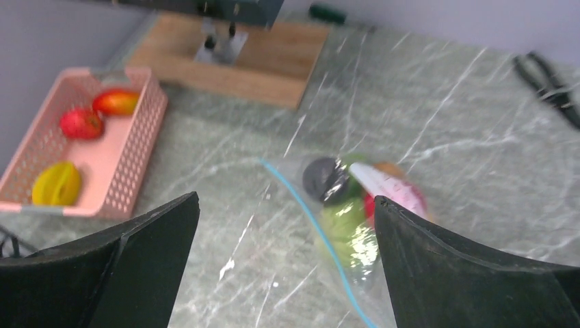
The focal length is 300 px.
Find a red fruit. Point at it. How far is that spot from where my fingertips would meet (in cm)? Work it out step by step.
Where the fingertips would meet: at (283, 199), depth ≈ 14.9 cm
Red fruit: at (81, 123), depth ≈ 57.8 cm
Ahead = object depth − fingertip depth = 57.8 − 14.9 = 42.9 cm
Right of the fingertips ≈ -41.5 cm
Down from the fingertips ≈ -9.6 cm
Distance = √(ahead² + right² + down²) = √(42.9² + (-41.5)² + (-9.6)²) = 60.5 cm
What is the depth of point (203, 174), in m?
0.55
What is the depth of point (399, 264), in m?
0.11
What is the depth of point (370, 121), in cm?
54.9
